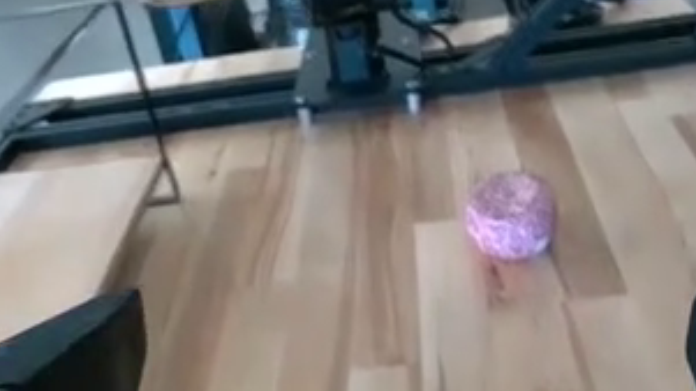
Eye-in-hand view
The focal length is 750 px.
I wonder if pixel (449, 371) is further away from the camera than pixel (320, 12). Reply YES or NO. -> NO.
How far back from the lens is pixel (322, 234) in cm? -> Somewhere near 58.5 cm.
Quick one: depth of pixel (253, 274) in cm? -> It's about 55.8 cm away.
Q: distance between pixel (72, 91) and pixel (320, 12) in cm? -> Roughly 36.6 cm.
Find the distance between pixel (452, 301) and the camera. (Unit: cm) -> 49.4 cm or so.
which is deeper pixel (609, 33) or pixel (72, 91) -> The farther one is pixel (72, 91).
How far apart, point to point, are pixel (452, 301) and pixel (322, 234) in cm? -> roughly 13.3 cm
